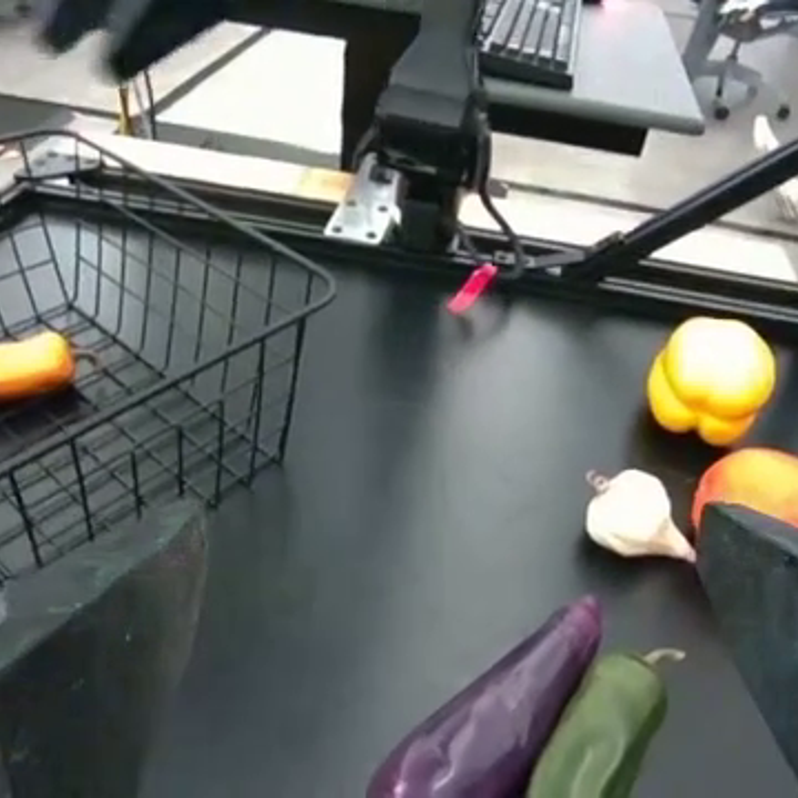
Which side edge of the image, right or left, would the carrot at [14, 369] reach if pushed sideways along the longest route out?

Right.

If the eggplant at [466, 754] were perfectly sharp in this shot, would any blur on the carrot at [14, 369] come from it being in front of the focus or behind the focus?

Behind the focus.

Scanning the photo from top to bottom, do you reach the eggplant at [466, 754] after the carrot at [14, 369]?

Yes.

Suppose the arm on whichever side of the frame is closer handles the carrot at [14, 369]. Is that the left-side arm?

Yes.

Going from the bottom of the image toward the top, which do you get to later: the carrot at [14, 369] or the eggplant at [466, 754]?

The carrot.

